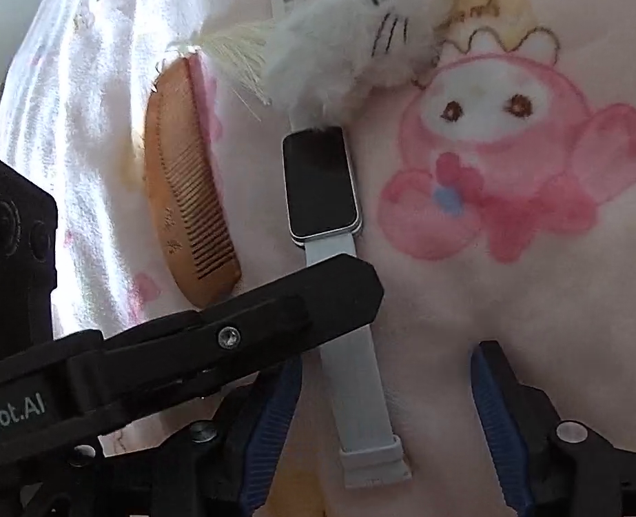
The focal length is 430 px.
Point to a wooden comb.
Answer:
(191, 183)

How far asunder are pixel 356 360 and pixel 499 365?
4.6 centimetres

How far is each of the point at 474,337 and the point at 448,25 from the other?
0.313 feet

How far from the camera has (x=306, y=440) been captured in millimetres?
138

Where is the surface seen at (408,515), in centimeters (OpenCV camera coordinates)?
(2.5, 8.0, 11.2)

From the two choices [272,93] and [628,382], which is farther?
[272,93]

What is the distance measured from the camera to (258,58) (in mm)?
157

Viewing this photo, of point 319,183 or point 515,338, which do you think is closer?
point 515,338

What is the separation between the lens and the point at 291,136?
0.146 metres

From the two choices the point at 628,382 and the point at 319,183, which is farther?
the point at 319,183

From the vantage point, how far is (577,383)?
90 mm

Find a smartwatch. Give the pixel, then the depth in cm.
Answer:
(322,183), 13.9 cm

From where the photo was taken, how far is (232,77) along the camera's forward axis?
0.167 metres

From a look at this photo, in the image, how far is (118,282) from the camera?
211 millimetres

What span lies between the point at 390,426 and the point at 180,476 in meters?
0.073

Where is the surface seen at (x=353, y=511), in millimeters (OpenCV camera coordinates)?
(9, 85, 124)

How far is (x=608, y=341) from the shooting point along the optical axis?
0.087m

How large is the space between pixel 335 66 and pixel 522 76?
0.182 feet

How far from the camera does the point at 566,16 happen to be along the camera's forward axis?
0.093 m
